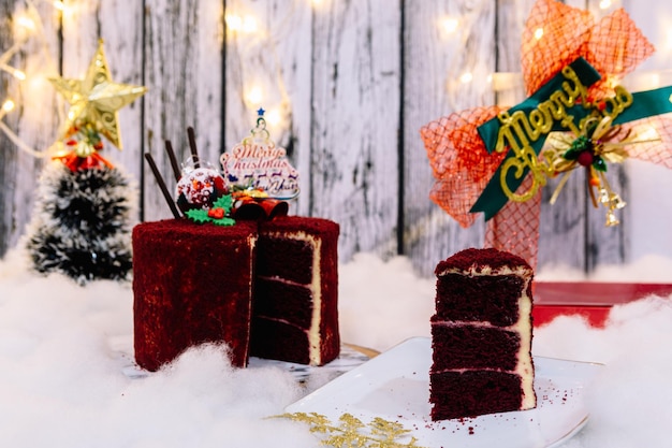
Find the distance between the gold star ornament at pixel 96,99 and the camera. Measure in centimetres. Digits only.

89.5

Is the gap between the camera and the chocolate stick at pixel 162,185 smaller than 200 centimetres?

Yes

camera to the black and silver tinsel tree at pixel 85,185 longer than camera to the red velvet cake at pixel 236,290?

Yes

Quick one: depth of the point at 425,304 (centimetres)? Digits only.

87.4

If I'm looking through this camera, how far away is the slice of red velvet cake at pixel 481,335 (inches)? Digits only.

26.0

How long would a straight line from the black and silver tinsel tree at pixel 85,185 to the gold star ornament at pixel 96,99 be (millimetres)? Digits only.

81

